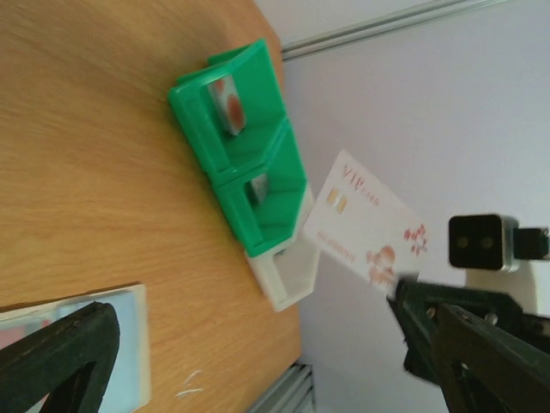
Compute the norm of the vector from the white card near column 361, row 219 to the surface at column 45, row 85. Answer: 244 millimetres.
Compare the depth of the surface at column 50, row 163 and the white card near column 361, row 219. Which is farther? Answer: The surface at column 50, row 163.
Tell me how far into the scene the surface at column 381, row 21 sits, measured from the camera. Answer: 720 millimetres.
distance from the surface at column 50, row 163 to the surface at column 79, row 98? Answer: 63 millimetres.
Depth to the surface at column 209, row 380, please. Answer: 392 millimetres.
